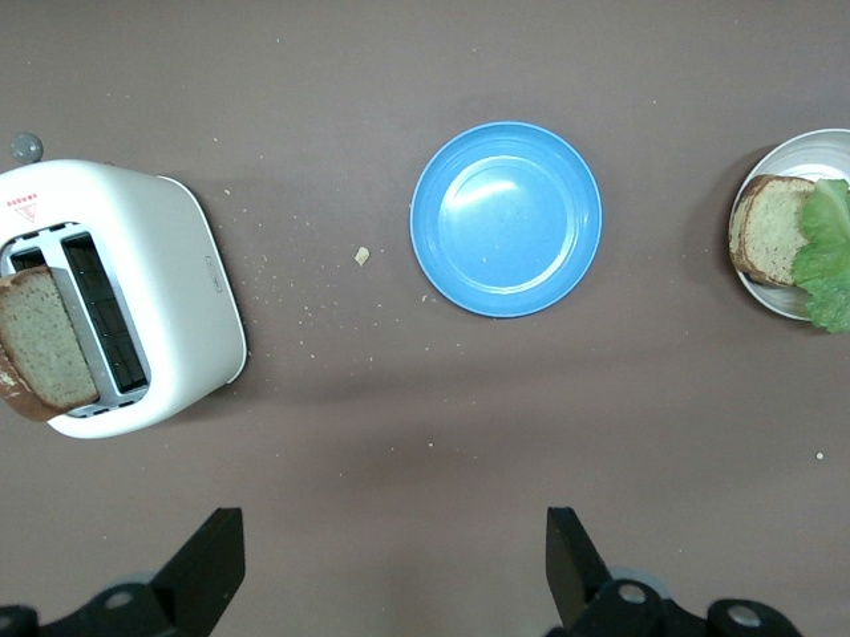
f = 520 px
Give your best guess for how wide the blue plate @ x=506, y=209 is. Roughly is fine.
That'd be about 20 cm.

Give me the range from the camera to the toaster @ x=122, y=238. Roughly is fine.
Its depth is about 40 cm.

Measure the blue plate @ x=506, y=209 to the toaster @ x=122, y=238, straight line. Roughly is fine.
The distance is about 35 cm.

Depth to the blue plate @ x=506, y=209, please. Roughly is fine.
Its depth is about 54 cm.

